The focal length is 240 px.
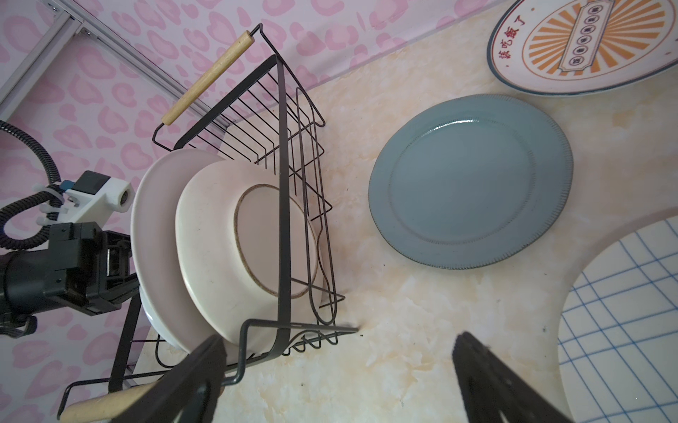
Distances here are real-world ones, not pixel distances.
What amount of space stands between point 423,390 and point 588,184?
258 mm

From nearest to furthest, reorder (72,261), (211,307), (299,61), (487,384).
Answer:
(487,384)
(211,307)
(72,261)
(299,61)

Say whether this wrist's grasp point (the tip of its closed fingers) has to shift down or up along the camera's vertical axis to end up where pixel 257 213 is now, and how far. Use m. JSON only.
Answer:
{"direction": "up", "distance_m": 0.050}

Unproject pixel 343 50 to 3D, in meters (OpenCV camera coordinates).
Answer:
(0.013, -0.343, 0.536)

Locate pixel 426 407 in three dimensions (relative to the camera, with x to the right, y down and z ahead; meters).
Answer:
(0.092, 0.187, 0.243)

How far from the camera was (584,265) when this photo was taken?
21.7 cm

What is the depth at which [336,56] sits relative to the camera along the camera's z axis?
0.549m

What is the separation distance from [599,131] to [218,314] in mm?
406

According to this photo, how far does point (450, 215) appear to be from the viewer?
0.292m

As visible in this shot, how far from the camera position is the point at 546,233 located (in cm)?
24.1

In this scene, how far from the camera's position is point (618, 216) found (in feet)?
0.709

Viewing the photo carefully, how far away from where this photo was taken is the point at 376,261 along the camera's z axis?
0.332 meters

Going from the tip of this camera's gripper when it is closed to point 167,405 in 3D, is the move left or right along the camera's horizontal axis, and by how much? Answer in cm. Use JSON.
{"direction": "left", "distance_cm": 4.7}

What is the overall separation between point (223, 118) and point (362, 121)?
0.617m

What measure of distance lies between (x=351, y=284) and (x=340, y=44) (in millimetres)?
482

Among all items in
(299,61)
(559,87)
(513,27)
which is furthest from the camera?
(299,61)

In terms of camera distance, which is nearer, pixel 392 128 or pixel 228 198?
pixel 228 198

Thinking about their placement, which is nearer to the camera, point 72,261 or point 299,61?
point 72,261

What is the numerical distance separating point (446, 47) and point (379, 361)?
46.6 cm

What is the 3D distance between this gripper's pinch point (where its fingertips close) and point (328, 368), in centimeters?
26.1

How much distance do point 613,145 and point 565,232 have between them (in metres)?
0.096

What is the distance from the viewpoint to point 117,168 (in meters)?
0.637

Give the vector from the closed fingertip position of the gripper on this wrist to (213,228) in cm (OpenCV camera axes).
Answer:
(-10.7, -3.7, 11.4)

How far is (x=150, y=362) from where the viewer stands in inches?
21.71

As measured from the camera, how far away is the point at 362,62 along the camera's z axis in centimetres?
53.2

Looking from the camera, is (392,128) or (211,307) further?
(392,128)

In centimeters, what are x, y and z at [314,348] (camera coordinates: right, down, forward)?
(-3.1, 17.9, 33.4)
